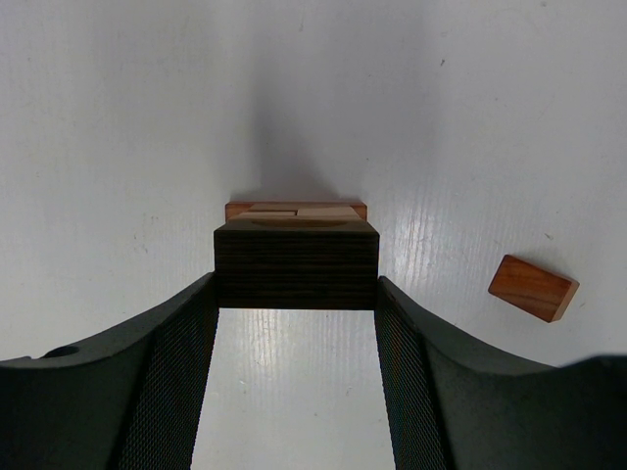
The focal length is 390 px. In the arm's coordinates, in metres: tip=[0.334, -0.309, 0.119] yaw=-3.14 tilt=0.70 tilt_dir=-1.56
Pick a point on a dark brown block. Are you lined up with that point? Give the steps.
Dark brown block: pixel (272, 263)
Where the gripper would land if lowered straight down: (296, 282)
Error right in the picture: about -0.008 m
Error up in the picture: about 0.011 m
Picture right, in the arm's axes = (cos(yaw), sin(yaw)) = (cos(-3.14), sin(-3.14)) = (-1.000, -0.002)
Picture up, in the arm's axes = (-sin(yaw), cos(yaw)) = (0.002, -1.000)
Move = error right * picture right + error up * picture up = -0.008 * (-1.000, -0.002) + 0.011 * (0.002, -1.000) = (0.008, -0.011) m
Target = tip + move = (0.334, -0.309) + (0.008, -0.011) = (0.342, -0.320) m
Length of the move = sqrt(0.008^2 + (-0.011)^2) = 0.014 m
Lined up (within 0.02 m)? 0.014 < 0.02, so yes
